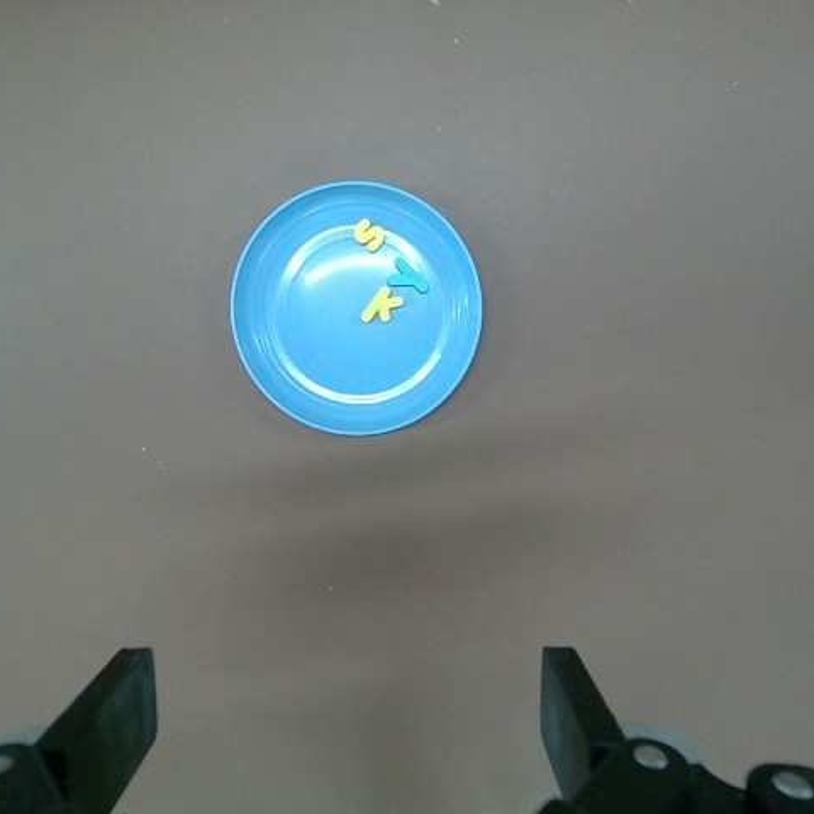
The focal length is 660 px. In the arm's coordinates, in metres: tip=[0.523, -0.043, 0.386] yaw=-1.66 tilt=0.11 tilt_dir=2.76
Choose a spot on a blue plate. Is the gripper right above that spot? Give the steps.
Blue plate: pixel (355, 287)
Spot straight below the gripper: (394, 400)
Offset right in the picture ≈ -0.030 m
Offset up in the picture ≈ 0.092 m
Picture right, in the arm's axes = (cos(yaw), sin(yaw)) = (cos(-1.66), sin(-1.66)) = (-0.089, -0.996)
Picture up, in the arm's axes = (-sin(yaw), cos(yaw)) = (0.996, -0.089)
Move = offset right × picture right + offset up × picture up = -0.030 × (-0.089, -0.996) + 0.092 × (0.996, -0.089) = (0.094, 0.022) m
New position = tip + move = (0.523, -0.043) + (0.094, 0.022) = (0.617, -0.021) m
Distance to move = √(0.094² + 0.022²) = 0.097 m
Lined up (within 0.02 m)? 0.097 ≥ 0.02, so no
